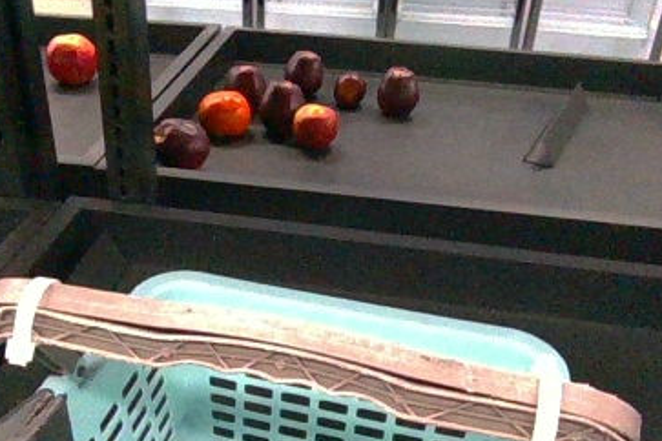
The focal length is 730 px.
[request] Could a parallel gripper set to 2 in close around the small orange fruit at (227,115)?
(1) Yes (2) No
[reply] (2) No
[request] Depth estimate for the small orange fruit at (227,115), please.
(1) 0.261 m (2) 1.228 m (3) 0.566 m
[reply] (2) 1.228 m
